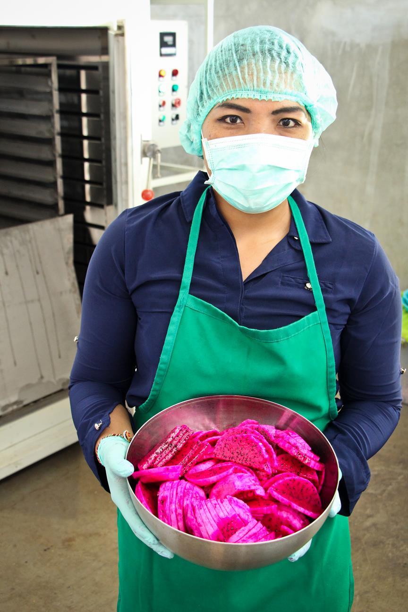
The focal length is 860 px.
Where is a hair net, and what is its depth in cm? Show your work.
Pixel: (258, 80)
Edge pixels: (190, 89), (324, 70)
Apparent size = sqrt((324 - 190)^2 + (89 - 70)^2) = 135 px
Actual size: about 21.3 cm
Distance from the camera = focal length * actual size / apparent size = 860 * 21.3 / 135 = 135.7 cm
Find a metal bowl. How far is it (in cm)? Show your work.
Pixel: (219, 421)
Edge pixels: (190, 401), (276, 560)
Apparent size = sqrt((276 - 190)^2 + (560 - 401)^2) = 181 px
Actual size: about 27.5 cm
Distance from the camera = focal length * actual size / apparent size = 860 * 27.5 / 181 = 130.7 cm
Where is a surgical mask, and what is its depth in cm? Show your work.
Pixel: (256, 169)
Edge pixels: (211, 171), (308, 164)
Apparent size = sqrt((308 - 211)^2 + (171 - 164)^2) = 97 px
Actual size: about 15.1 cm
Distance from the camera = focal length * actual size / apparent size = 860 * 15.1 / 97 = 133.9 cm
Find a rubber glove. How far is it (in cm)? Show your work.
Pixel: (120, 489)
Edge pixels: (103, 438), (161, 556)
Apparent size = sqrt((161 - 103)^2 + (556 - 438)^2) = 131 px
Actual size: about 19.6 cm
Distance from the camera = focal length * actual size / apparent size = 860 * 19.6 / 131 = 128.7 cm
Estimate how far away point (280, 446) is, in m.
1.30
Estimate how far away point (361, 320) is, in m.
1.37
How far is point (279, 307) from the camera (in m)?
1.36
